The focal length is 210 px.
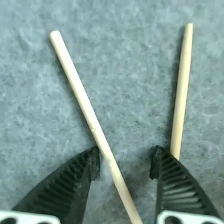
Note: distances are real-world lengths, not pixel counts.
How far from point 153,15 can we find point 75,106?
0.216 feet

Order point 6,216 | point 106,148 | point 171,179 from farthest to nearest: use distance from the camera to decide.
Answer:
point 106,148
point 171,179
point 6,216

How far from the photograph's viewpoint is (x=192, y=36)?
11.8cm

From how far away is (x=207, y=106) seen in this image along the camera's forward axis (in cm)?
12.5

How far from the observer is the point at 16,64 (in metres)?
0.108

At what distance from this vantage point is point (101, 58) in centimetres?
11.4

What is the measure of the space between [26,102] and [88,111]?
3.3 cm

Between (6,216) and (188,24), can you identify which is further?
(188,24)

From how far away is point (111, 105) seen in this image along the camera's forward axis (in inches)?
4.61

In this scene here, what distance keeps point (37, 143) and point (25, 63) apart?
42 mm

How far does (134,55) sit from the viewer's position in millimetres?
116

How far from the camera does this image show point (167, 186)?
0.297 feet

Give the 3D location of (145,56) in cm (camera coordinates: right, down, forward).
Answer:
(1.9, -3.1, 11.7)

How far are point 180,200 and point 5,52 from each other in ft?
0.349

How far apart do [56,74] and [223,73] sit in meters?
0.096

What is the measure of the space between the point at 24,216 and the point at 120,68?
0.082m

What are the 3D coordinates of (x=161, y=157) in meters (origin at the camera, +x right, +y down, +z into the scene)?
(0.025, 0.023, 0.107)

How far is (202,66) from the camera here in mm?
122

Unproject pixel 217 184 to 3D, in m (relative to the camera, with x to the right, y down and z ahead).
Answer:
(0.066, 0.045, 0.132)

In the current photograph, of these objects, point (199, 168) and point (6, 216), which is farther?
point (199, 168)

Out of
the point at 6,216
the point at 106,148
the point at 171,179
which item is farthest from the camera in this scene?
the point at 106,148

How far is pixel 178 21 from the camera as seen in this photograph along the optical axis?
0.385 ft
